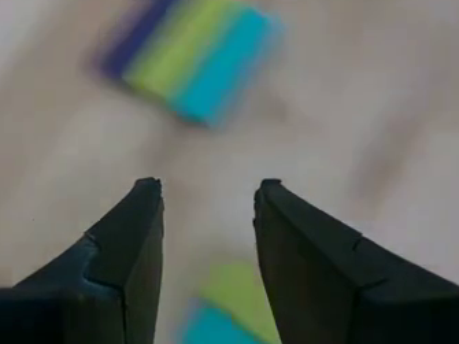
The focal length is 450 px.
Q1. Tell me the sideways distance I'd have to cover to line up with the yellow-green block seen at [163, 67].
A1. 1.4 cm left

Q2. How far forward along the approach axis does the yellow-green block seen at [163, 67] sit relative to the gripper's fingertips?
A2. 15.0 cm

